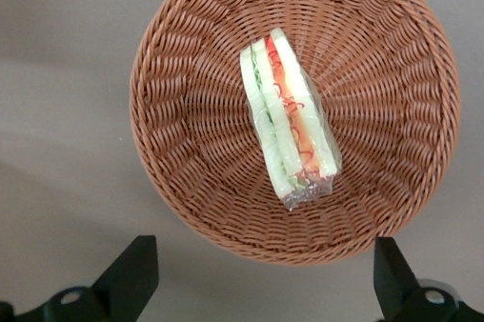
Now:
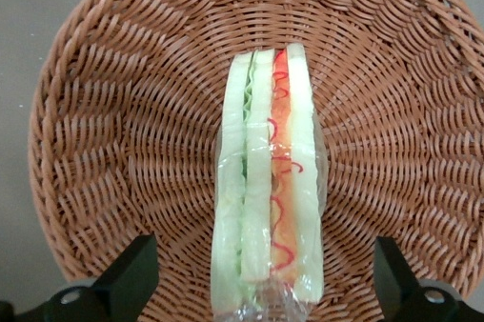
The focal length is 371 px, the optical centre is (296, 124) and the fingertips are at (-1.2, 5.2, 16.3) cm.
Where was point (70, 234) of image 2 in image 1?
[184, 202]
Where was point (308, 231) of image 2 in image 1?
[316, 137]
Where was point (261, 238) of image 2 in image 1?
[291, 150]
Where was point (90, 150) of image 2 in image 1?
[175, 148]
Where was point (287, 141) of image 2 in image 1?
[289, 92]
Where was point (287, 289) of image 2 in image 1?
[315, 172]
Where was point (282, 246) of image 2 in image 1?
[305, 151]
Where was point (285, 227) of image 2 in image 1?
[303, 140]
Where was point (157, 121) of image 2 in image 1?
[208, 115]
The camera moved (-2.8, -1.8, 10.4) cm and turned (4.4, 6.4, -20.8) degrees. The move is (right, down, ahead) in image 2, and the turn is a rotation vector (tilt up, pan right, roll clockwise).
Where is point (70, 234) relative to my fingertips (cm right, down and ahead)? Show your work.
Same point in image 1: (184, 202)
Lens distortion: small
Corrected for the turn = (184, 202) rotated by (-4.4, -6.4, 20.8) degrees = (108, 180)
Shift in y = 180 - 234 = -54 px
Pixels from centre = 180 - 124 = 56 px
Depth = (focal length · move down - pixels from centre · move ahead) / shift = (371 · (-1.8) - 56 · 10.4) / (-54) = (-667.8 - 582.4) / (-54) = -1250.2 / (-54) = 23.2 cm
Right of the camera ≈ -14.3 cm
Down from the camera ≈ 7.0 cm
Offset = (right, down, depth) - fingertips = (-14.3, 7.0, 23.2) - (-1.2, 5.2, 16.3) = (-13.1, 1.8, 6.9) cm
Between the fingers? no
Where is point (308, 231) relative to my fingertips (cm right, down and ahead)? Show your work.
Same point in image 1: (316, 137)
Lens distortion: small
Corrected for the turn = (316, 137) rotated by (-4.4, -6.4, 20.8) degrees = (264, 164)
Shift in y = 164 - 231 = -67 px
Pixels from centre = 164 - 124 = 40 px
Depth = (focal length · move down - pixels from centre · move ahead) / shift = (371 · (-1.8) - 40 · 10.4) / (-67) = (-667.8 - 416) / (-67) = -1083.8 / (-67) = 16.2 cm
Right of the camera = (x - centre x) · depth / focal length = (308 - 296) · 16.2 / 371 = 0.5 cm
Down from the camera = (y - centre y) · depth / focal length = (231 - 124) · 16.2 / 371 = 4.7 cm
Offset = (right, down, depth) - fingertips = (0.5, 4.7, 16.2) - (-1.2, 5.2, 16.3) = (1.7, -0.5, -0.1) cm
Between the fingers? yes
